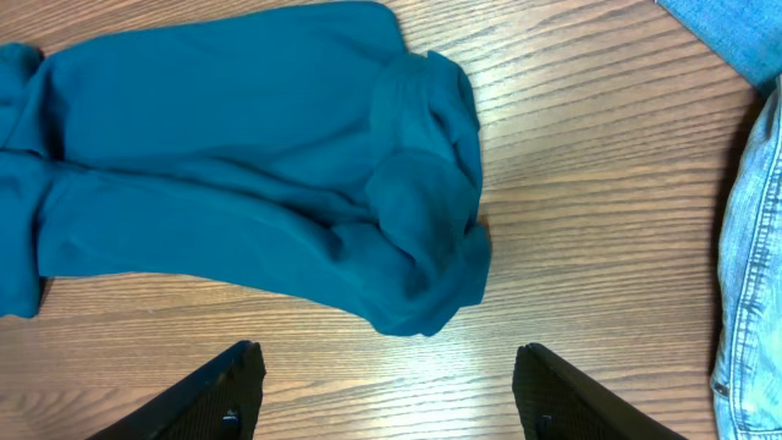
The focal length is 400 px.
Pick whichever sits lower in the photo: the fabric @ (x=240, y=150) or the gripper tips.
The gripper tips.
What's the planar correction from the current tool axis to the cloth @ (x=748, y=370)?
Right: 10 inches, down: 6 inches.
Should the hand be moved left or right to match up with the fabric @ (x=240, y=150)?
Left.
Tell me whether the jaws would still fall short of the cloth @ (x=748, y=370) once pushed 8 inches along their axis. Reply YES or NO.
NO.
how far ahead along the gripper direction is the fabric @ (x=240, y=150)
11 inches.
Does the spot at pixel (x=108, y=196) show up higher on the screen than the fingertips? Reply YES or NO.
YES.
